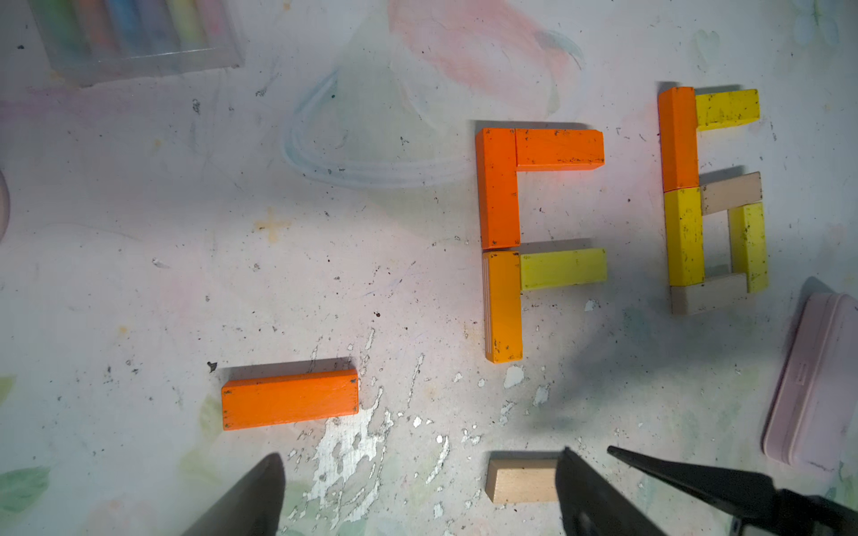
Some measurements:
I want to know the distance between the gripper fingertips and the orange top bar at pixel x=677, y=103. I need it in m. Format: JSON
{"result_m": 0.374}
